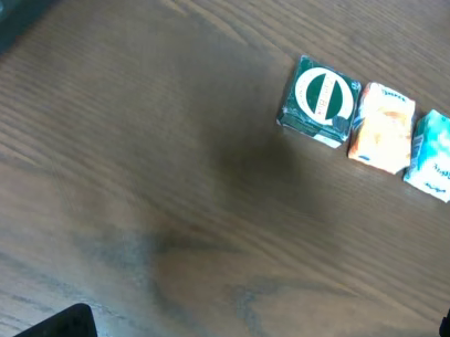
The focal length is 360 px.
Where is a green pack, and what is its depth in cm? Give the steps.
Pixel: (318, 108)
Endpoints: (288, 88), (353, 116)
Size in pixels = sqrt((353 - 288)^2 + (116 - 88)^2) = 71 px
Real size ≈ 6.2 cm
Distance from the camera = focal length * real size / size in pixels = 360 * 6.2 / 71 = 31.4 cm
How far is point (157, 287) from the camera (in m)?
0.26
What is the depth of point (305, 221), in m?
0.31
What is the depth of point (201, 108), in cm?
30.5
